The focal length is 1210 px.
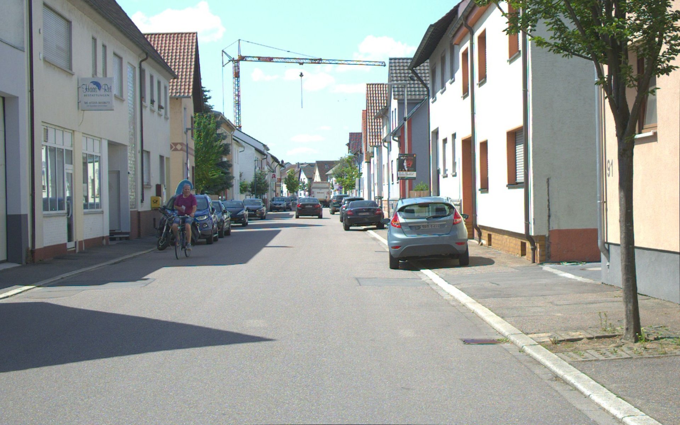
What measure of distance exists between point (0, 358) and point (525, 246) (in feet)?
57.8

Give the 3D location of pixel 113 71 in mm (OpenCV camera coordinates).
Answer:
(-6945, -4210, 37653)

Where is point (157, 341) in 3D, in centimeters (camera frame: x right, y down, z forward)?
(-189, 138, 1267)

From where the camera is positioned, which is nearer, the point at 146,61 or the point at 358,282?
the point at 358,282

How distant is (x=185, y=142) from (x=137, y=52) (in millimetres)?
17697

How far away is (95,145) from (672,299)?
2235 cm

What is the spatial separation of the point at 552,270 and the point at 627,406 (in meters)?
14.6

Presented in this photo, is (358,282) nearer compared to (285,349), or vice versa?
(285,349)

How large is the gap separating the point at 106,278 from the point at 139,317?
25.8ft

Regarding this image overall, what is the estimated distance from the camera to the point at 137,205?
42681 millimetres

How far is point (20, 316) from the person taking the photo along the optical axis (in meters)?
16.1

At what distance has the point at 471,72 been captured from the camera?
3752cm

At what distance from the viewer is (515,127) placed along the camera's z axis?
1097 inches

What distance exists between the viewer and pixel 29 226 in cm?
2697

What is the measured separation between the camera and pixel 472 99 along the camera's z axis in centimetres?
3779

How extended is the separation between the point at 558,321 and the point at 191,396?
6471mm

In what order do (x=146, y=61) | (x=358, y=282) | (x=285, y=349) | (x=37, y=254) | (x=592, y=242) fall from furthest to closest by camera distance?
(x=146, y=61)
(x=37, y=254)
(x=592, y=242)
(x=358, y=282)
(x=285, y=349)

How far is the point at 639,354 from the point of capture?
11.1 meters

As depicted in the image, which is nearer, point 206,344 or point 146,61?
point 206,344

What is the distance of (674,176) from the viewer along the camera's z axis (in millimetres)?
15569

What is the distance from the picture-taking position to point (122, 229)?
42.6m

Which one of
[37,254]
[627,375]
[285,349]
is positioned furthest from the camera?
[37,254]

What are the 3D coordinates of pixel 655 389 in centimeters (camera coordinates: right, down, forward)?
(247, 139, 942)
